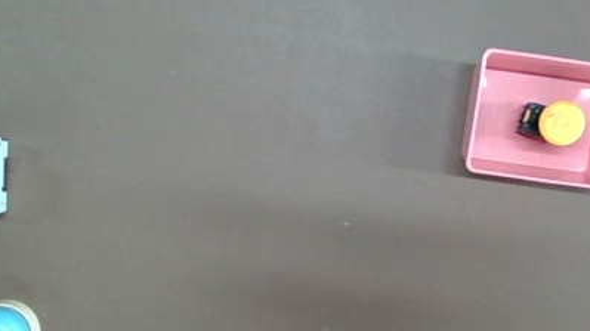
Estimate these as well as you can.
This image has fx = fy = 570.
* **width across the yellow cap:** 1.6 inches
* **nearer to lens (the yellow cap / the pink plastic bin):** The yellow cap
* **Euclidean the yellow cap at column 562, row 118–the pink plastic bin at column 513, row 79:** 3.6 inches
